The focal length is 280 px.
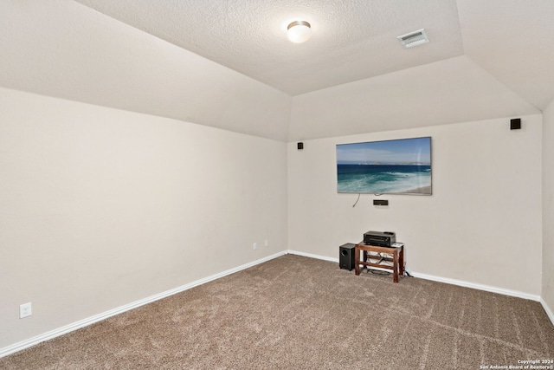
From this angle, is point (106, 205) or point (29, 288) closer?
point (29, 288)

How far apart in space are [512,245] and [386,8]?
3.19m

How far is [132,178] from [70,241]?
0.85 meters

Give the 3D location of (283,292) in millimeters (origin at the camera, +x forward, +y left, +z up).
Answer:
(3518, -82, -1359)

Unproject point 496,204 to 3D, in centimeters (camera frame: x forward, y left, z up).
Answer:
(348, -275, -24)

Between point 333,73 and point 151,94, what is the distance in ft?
6.97

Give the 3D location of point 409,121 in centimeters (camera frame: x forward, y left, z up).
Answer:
(398, -190, 91)

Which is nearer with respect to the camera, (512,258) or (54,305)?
(54,305)

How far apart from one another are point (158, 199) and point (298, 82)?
235 centimetres

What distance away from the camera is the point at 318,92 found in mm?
4059

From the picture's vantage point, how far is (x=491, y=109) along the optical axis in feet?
11.1

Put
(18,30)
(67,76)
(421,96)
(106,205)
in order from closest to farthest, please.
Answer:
1. (18,30)
2. (67,76)
3. (106,205)
4. (421,96)

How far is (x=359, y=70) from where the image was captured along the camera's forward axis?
331 cm

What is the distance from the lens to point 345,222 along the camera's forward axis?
188 inches

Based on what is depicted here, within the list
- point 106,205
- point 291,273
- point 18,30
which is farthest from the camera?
point 291,273

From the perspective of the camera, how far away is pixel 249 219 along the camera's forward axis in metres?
4.63

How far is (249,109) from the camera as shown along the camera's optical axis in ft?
13.5

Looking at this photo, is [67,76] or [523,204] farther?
[523,204]

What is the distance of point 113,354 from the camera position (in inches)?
89.7

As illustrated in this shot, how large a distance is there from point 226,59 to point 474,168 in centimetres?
337

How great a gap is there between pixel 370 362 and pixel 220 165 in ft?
10.0

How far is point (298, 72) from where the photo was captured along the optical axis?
3.38m

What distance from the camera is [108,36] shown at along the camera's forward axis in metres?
2.29
